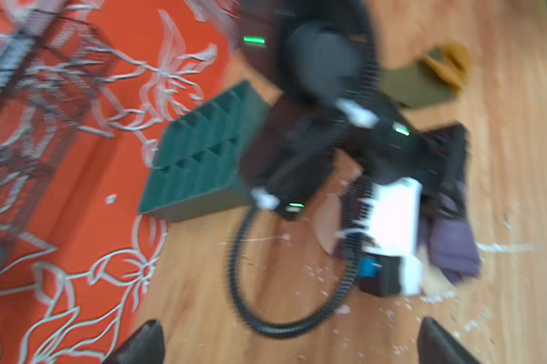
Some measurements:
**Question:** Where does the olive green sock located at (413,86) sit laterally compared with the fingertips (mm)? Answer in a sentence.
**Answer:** The left-right offset of the olive green sock located at (413,86) with respect to the end effector is 191 mm right.

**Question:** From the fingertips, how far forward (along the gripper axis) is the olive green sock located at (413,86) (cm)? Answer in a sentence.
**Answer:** For the fingertips to be even with the olive green sock located at (413,86), the arm must advance 36.3 cm.

